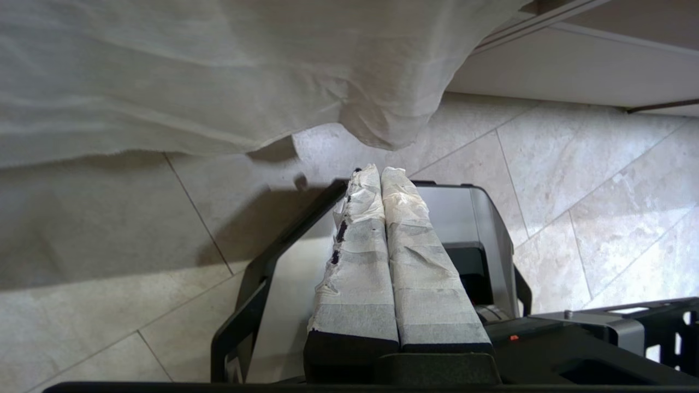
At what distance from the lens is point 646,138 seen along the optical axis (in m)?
1.146

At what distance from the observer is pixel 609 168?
108.1 cm

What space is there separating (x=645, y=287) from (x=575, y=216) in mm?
475

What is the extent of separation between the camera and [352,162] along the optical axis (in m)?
0.746

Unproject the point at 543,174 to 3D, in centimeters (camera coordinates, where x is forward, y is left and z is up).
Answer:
(96.7, -52.8, 7.4)

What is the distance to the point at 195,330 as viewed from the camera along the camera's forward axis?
25.47 inches

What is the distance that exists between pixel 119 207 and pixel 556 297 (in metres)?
1.117

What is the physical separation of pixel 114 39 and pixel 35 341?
557 millimetres

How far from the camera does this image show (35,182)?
0.529 meters

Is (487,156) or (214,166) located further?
(487,156)

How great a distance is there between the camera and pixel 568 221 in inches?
40.35

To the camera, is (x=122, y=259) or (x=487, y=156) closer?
(x=122, y=259)

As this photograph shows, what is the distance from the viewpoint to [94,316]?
1.900 feet

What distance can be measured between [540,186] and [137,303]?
0.981 meters

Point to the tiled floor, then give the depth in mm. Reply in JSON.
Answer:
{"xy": [590, 179], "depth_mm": 1049}

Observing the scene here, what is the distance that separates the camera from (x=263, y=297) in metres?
0.466

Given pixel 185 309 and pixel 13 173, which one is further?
pixel 185 309

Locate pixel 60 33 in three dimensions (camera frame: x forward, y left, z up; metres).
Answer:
(0.231, 0.191, 0.111)
